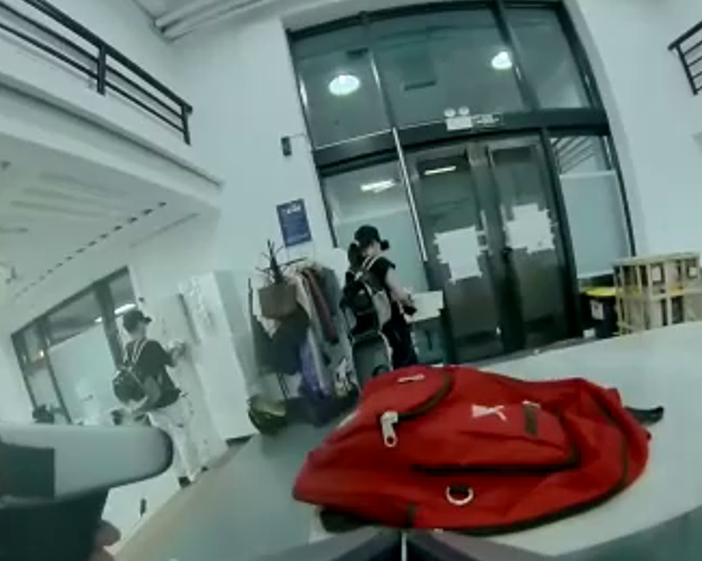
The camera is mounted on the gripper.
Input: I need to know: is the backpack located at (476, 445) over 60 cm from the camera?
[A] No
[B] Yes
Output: [A]
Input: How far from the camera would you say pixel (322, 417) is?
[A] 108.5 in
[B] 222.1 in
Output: [A]
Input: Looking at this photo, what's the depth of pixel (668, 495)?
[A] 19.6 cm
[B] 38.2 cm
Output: [A]
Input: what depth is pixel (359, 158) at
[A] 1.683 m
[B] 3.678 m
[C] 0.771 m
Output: [B]
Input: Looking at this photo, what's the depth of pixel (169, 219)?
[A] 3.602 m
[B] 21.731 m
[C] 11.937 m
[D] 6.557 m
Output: [A]
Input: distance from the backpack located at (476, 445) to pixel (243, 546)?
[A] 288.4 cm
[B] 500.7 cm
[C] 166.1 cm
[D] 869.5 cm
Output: [C]
